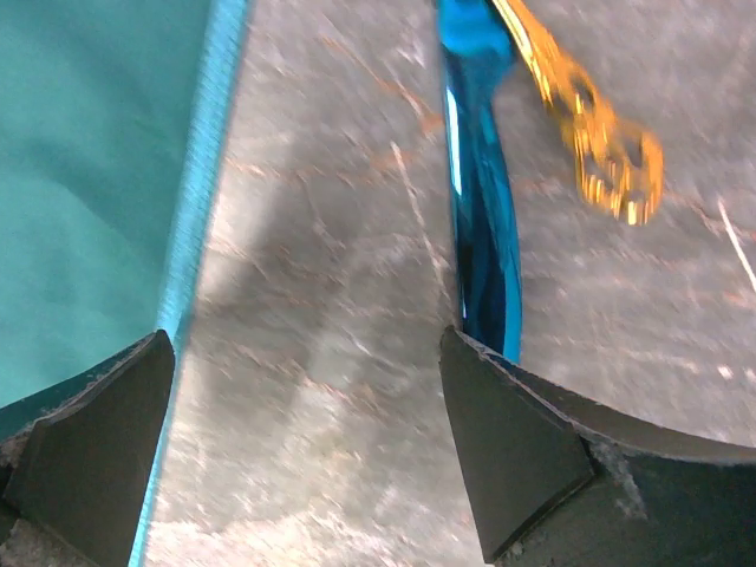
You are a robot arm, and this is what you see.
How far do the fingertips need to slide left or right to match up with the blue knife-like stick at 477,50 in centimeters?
Right 4.5cm
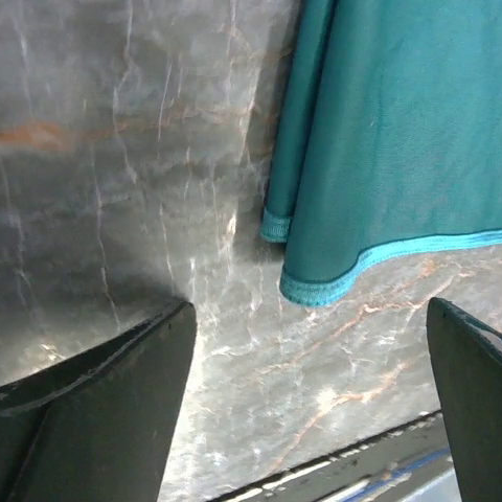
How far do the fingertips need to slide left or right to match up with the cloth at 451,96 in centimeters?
Right 5.6cm
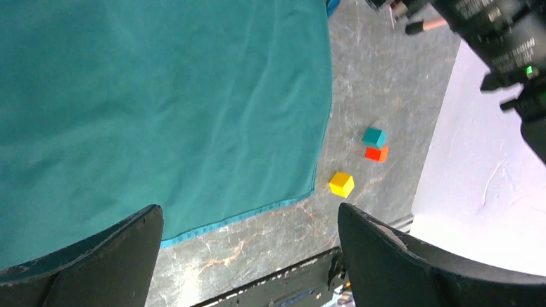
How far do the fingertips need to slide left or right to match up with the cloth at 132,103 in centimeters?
Left 8.8cm
